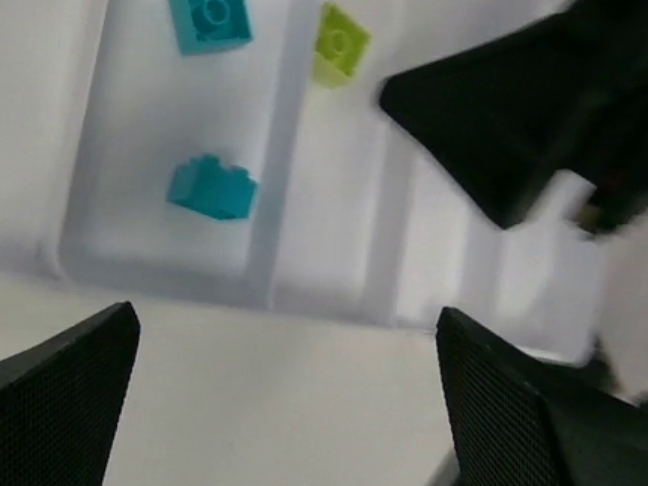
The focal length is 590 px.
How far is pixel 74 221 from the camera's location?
0.27 m

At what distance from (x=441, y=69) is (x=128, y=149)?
0.16 meters

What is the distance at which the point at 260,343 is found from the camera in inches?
13.12

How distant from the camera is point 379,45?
373 millimetres

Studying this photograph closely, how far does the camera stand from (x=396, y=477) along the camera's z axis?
1.285 feet

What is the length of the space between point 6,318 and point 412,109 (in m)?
0.20

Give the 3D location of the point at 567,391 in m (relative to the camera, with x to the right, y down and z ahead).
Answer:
(0.038, 0.023, 0.093)

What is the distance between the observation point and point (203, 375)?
0.31 meters

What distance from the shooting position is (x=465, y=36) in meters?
0.41

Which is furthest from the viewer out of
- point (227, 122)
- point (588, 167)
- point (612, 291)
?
point (612, 291)

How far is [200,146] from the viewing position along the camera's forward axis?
30.8 cm

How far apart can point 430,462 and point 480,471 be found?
1.038 feet

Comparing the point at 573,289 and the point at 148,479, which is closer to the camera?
the point at 148,479

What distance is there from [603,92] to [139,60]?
8.48 inches

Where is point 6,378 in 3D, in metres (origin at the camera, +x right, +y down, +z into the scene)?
(-0.052, 0.022, 0.094)

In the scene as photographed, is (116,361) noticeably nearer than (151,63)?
Yes

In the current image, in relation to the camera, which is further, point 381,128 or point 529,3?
point 529,3

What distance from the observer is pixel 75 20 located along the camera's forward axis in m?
0.27

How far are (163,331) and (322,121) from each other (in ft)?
0.50

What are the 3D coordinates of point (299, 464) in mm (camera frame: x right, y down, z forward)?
(-14, 132, 349)

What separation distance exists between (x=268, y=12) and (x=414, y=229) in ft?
0.53

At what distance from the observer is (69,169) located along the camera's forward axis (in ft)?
0.89

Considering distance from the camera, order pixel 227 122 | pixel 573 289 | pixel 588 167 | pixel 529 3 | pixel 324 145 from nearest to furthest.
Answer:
pixel 588 167 → pixel 227 122 → pixel 324 145 → pixel 529 3 → pixel 573 289
